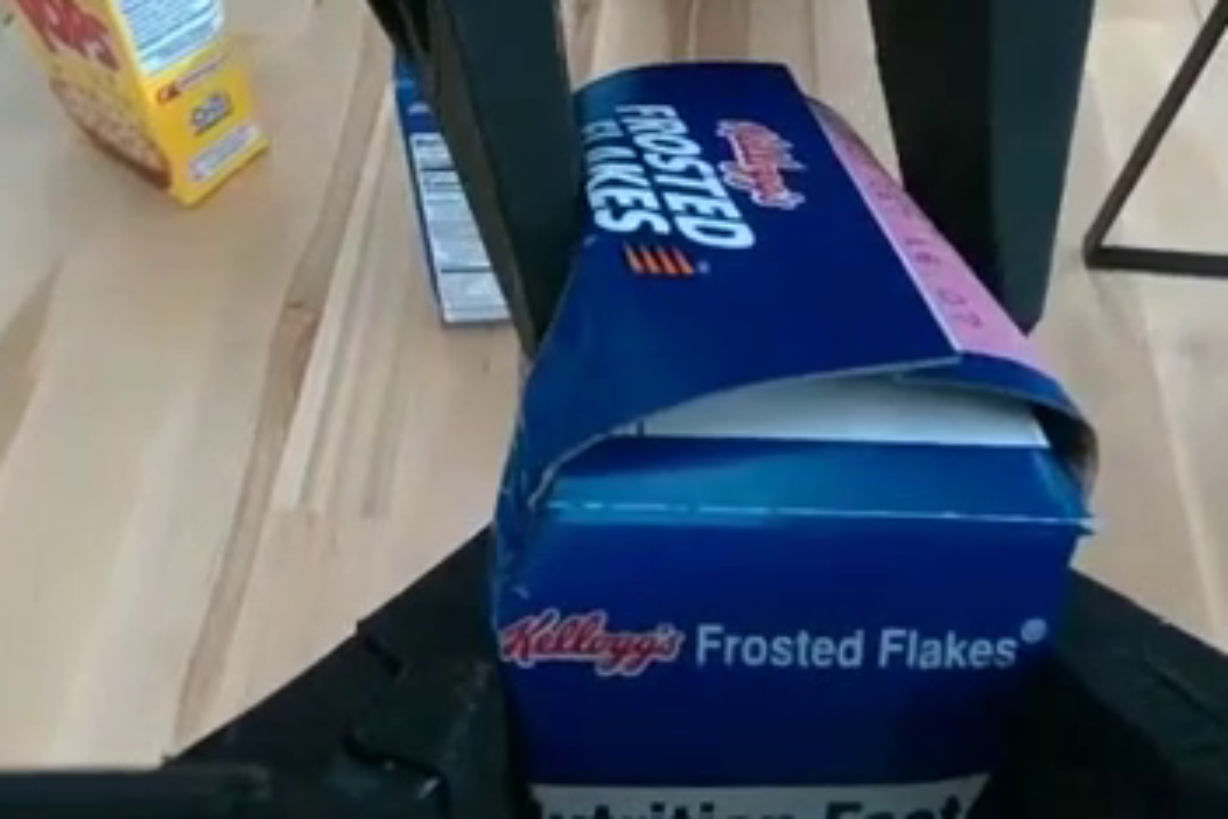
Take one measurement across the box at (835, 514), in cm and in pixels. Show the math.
Physical span ≈ 3.6 cm
Edges: (499, 510), (1086, 518)
Apparent span = √((1086 - 499)² + (518 - 510)²) = 587 px
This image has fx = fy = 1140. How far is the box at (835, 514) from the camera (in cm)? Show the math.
Distance = focal length × physical span / apparent span = 1140 × 3.6 / 587 = 7.0 cm
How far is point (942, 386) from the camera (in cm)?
7.6
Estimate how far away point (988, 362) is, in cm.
7.4
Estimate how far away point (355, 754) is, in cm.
6.0
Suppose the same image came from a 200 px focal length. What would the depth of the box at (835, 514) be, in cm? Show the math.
Distance = focal length × physical span / apparent span = 200 × 3.6 / 587 = 1.2 cm
